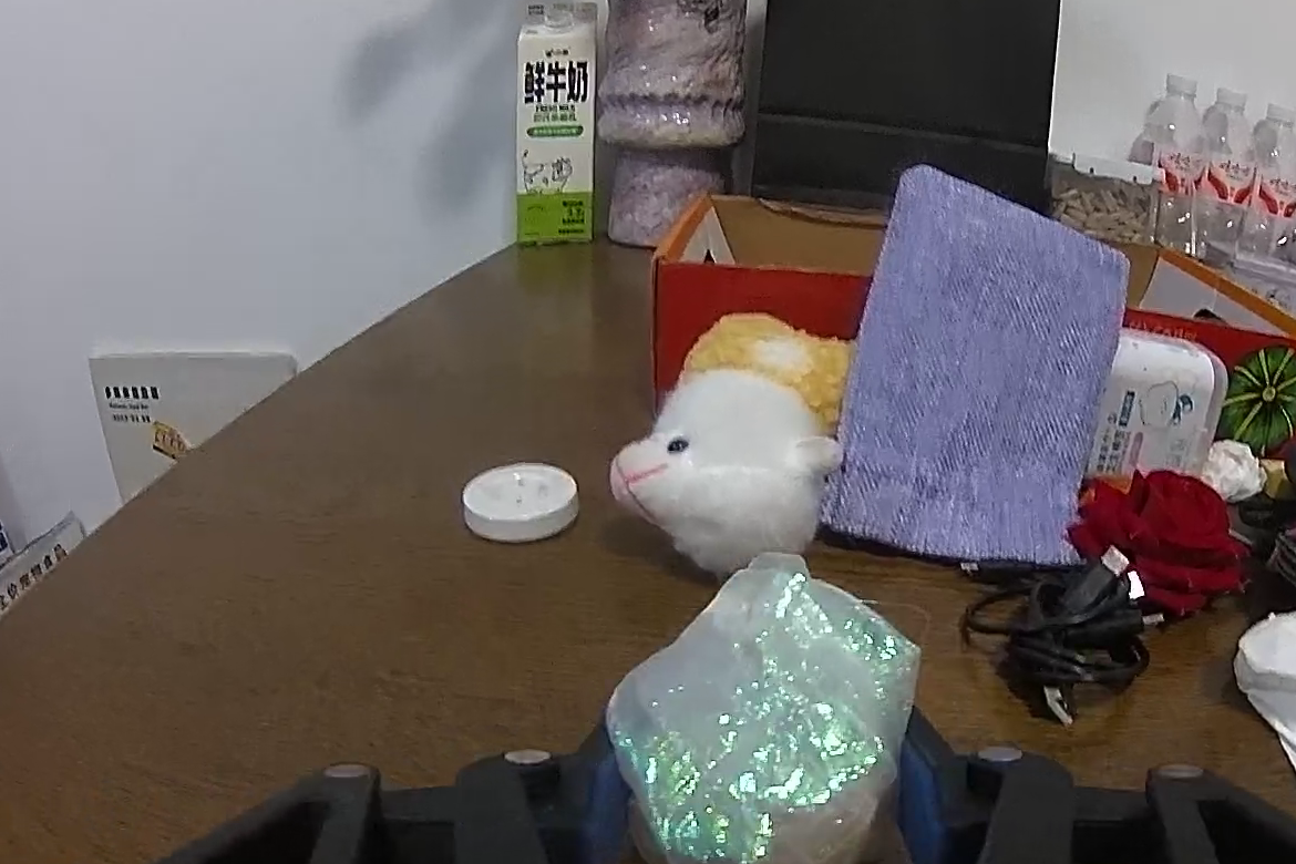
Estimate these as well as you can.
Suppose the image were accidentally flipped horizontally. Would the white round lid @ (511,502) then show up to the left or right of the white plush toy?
Right.
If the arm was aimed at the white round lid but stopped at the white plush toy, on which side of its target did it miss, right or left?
Right.
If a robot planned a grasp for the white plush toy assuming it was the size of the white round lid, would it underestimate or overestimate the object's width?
Underestimate.
